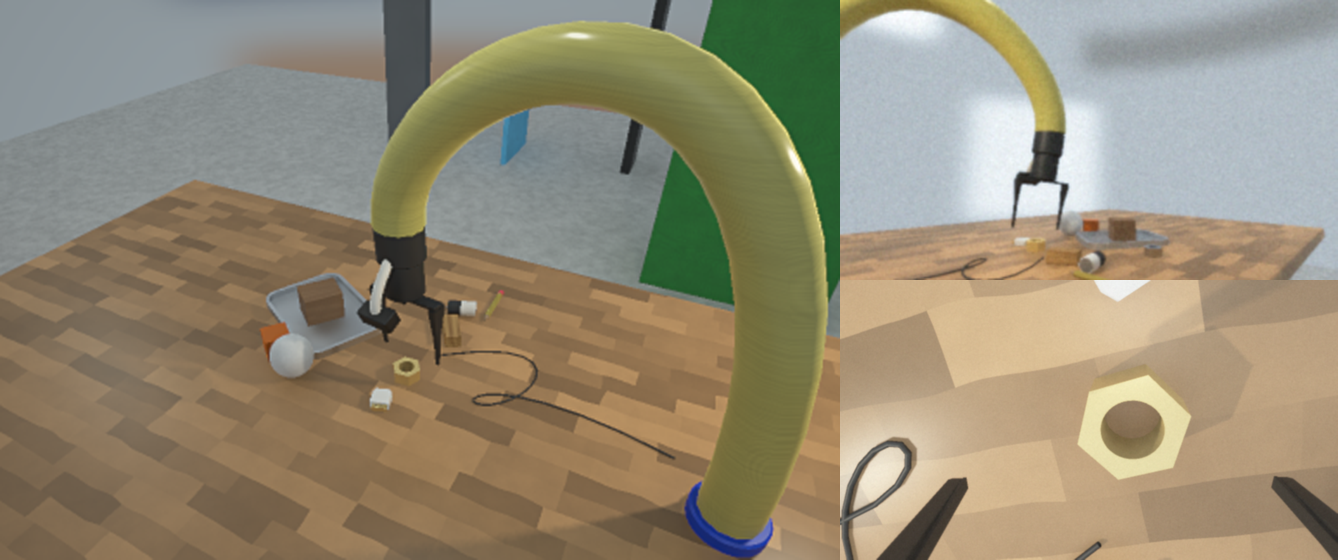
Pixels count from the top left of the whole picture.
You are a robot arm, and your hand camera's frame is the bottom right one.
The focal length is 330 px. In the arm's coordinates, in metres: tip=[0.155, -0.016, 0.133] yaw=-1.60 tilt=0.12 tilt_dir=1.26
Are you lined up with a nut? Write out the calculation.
Nut: pixel (1142, 448)
Where the gripper would land: (1123, 428)
Offset right in the picture ≈ 0.008 m
Offset up in the picture ≈ -0.004 m
Picture right, in the arm's axes = (cos(yaw), sin(yaw)) = (cos(-1.60), sin(-1.60)) = (-0.029, -1.000)
Picture up, in the arm's axes = (-sin(yaw), cos(yaw)) = (1.000, -0.029)
Move = offset right * picture right + offset up * picture up = 0.008 * (-0.029, -1.000) + (-0.004) * (1.000, -0.029) = (-0.004, -0.008) m
New position = tip + move = (0.155, -0.016) + (-0.004, -0.008) = (0.151, -0.024) m
Distance to move = sqrt((-0.004)^2 + (-0.008)^2) = 0.009 m
Lined up (within 0.02 m)? 0.009 < 0.02, so yes
